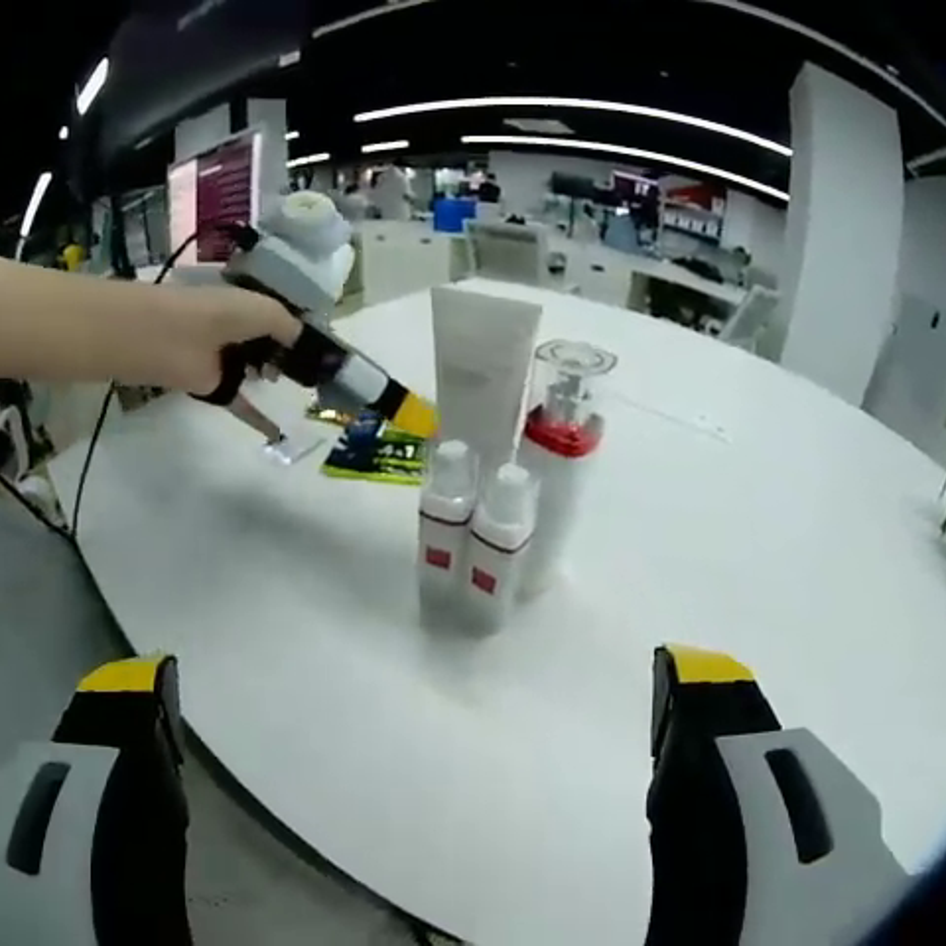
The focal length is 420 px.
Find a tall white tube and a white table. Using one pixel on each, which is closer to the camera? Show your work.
Tall white tube: at (479, 375), depth ≈ 21.8 cm
White table: at (738, 592), depth ≈ 25.9 cm
Comparison: 21.8 < 25.9
Answer: tall white tube
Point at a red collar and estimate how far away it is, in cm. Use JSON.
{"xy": [566, 434], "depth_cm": 20.3}
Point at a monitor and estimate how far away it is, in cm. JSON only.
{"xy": [219, 194], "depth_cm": 50.3}
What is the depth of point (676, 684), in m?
0.078
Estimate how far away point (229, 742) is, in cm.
18.9
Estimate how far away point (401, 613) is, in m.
0.269
